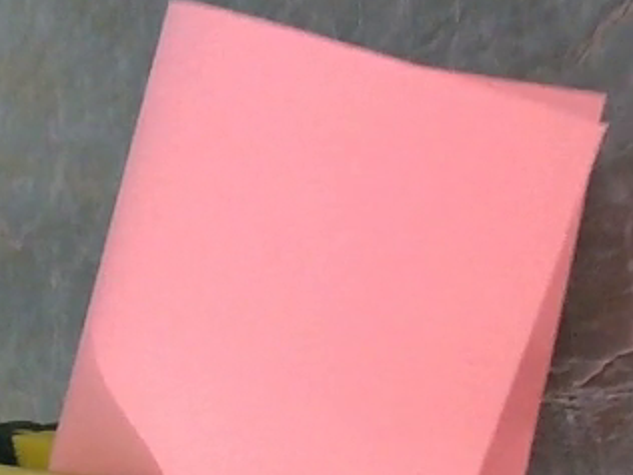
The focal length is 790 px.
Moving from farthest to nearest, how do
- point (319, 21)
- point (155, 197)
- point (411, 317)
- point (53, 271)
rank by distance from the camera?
point (53, 271), point (319, 21), point (155, 197), point (411, 317)

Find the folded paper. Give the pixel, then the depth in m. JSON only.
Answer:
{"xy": [327, 431], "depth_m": 0.137}

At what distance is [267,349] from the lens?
0.142 meters

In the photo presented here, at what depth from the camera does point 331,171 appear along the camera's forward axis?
13.8 cm

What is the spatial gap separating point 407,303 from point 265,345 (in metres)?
0.028

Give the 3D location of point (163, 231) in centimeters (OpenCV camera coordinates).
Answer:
(-2.8, -0.1, 15.4)

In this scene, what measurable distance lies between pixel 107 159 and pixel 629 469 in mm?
257

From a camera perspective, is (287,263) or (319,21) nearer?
(287,263)

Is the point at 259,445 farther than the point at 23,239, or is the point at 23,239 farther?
the point at 23,239

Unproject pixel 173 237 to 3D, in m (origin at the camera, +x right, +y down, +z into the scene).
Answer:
(-0.026, 0.000, 0.153)

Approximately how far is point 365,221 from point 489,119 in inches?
1.07

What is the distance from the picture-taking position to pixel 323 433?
0.137 metres

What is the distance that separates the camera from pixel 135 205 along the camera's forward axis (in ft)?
0.519

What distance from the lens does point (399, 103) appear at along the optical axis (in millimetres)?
134

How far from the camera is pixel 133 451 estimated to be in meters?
0.154

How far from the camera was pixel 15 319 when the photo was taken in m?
0.410

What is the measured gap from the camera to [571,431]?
0.155 meters
